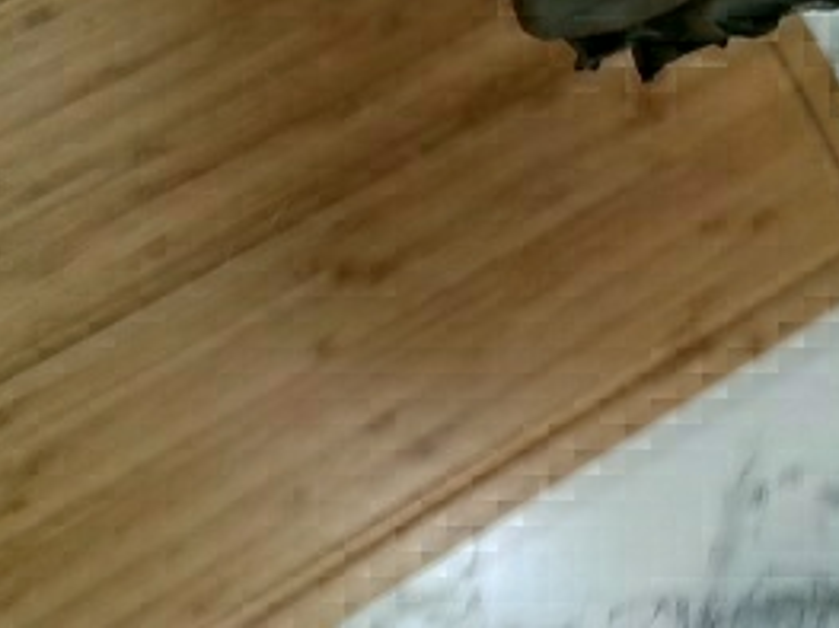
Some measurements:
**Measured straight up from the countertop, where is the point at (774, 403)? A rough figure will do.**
0 centimetres

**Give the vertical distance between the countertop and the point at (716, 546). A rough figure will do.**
0 centimetres

